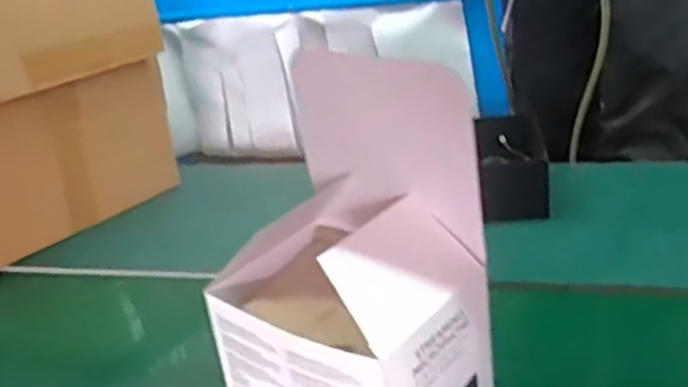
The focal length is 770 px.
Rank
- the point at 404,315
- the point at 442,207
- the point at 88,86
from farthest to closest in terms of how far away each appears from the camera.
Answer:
1. the point at 88,86
2. the point at 442,207
3. the point at 404,315

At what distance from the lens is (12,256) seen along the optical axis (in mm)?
1115

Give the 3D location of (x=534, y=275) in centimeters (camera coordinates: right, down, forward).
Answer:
(25.3, 10.8, 102.0)

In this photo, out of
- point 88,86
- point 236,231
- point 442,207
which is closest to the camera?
point 442,207

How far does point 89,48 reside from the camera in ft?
3.57

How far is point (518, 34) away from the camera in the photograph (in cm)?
137.9

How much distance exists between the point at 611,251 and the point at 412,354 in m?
0.64

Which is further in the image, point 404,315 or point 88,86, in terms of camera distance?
point 88,86

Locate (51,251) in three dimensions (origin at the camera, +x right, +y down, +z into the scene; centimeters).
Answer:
(-44.3, 8.8, 120.2)

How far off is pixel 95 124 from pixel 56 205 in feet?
0.42

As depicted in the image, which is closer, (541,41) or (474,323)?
(474,323)

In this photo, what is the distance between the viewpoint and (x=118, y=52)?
3.685 feet

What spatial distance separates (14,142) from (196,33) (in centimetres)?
56.0

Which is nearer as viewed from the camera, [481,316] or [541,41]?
[481,316]

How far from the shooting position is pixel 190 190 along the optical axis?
52.85 inches

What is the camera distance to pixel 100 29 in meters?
1.09

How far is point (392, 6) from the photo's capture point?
4.612ft

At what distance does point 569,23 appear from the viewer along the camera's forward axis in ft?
4.25

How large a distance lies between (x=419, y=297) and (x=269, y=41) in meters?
1.12

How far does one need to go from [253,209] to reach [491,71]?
0.49 meters

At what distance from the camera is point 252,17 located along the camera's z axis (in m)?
1.50

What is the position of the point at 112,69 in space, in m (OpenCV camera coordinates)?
(-0.334, -0.180, 1.132)

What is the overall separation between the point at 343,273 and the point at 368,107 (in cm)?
11.5
